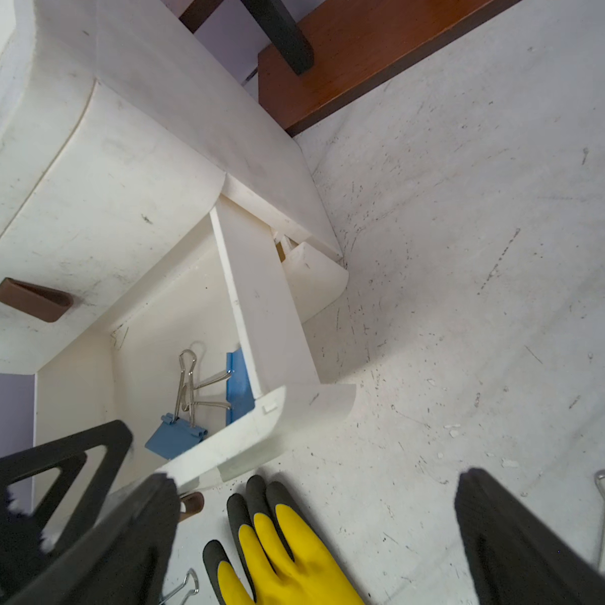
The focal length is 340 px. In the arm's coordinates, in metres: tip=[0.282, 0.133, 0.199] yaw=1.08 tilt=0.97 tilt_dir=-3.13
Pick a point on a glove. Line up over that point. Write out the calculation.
Glove: at (293, 572)
Spot straight below the gripper: (465, 452)
Gap right in the picture ~ -0.131 m
Gap up in the picture ~ -0.084 m
Picture right, in the arm's axes = (cos(yaw), sin(yaw)) = (cos(1.08), sin(1.08)) = (0.471, 0.882)
Picture up, in the arm's axes = (-sin(yaw), cos(yaw)) = (-0.882, 0.471)
Move = gap right * picture right + gap up * picture up = -0.131 * (0.471, 0.882) + (-0.084) * (-0.882, 0.471) = (0.012, -0.155) m
New position = tip + move = (0.282, 0.133) + (0.012, -0.155) = (0.294, -0.022) m
Length of the move = sqrt(0.012**2 + (-0.155)**2) = 0.155 m
Lined up already (within 0.02 m)? 0.155 >= 0.02, so no
